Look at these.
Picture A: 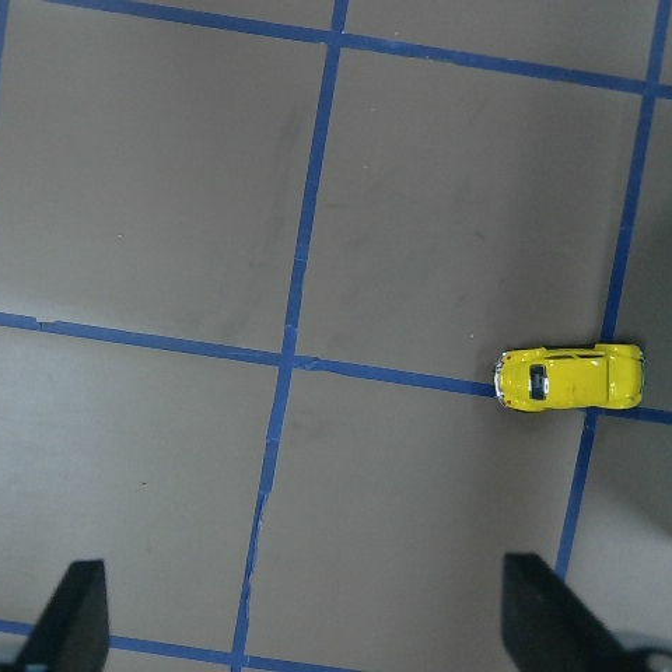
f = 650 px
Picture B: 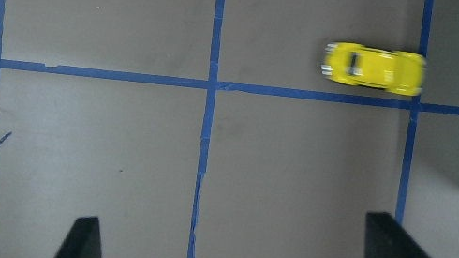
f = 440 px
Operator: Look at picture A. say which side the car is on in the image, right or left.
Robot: right
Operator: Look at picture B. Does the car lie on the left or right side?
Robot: right
